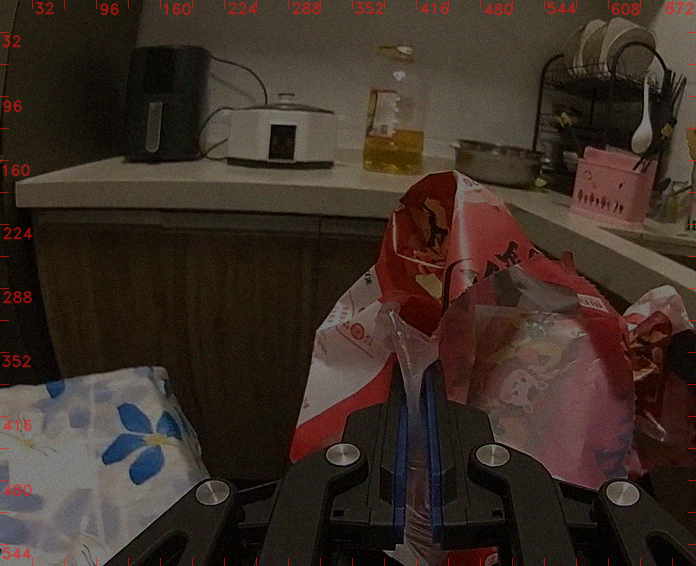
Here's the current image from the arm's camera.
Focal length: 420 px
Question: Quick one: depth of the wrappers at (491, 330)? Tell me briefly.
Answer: About 4.5 inches.

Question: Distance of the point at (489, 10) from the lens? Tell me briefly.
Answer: Maybe 41.8 inches.

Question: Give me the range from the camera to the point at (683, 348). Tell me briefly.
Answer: Around 4.5 inches.

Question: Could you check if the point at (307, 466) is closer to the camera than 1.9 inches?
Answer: nope

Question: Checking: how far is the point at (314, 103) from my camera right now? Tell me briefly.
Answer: Approximately 44.7 inches.

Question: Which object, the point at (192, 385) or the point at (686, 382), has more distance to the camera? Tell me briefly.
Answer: I'd go with the point at (192, 385).

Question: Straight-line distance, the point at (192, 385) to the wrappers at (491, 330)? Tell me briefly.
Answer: They're about 31.8 inches apart.

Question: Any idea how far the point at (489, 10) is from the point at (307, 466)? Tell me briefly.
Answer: It comes to 55.2 inches.

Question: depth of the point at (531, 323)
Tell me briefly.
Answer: The point at (531, 323) sits about 4.5 inches away.

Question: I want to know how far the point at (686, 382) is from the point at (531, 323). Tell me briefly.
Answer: Approximately 2.7 inches.

